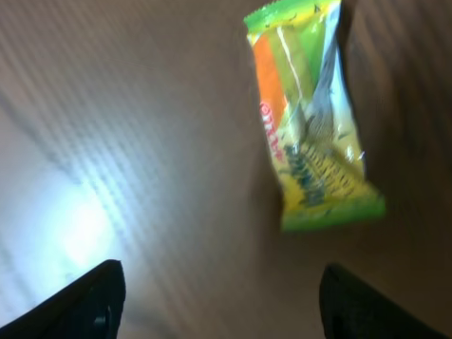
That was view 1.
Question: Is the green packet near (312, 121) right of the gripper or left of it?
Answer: right

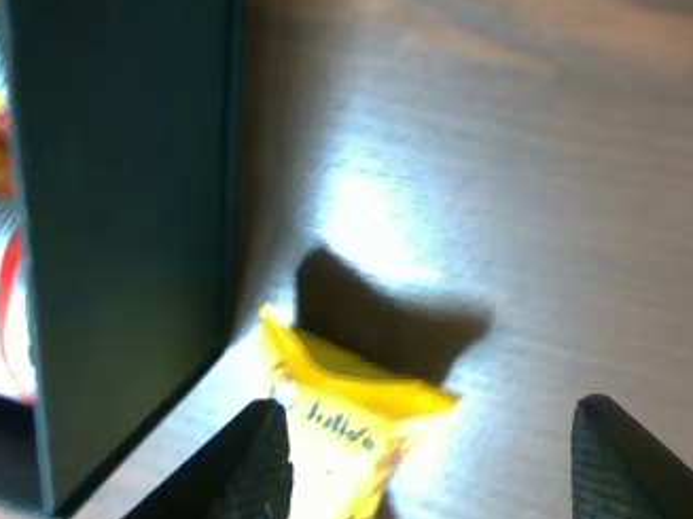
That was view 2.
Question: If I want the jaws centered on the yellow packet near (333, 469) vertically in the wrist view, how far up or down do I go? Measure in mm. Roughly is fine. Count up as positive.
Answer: -82

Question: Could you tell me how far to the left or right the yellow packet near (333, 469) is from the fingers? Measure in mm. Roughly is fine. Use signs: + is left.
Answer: +26

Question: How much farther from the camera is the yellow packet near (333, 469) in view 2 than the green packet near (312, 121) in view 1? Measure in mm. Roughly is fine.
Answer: 35

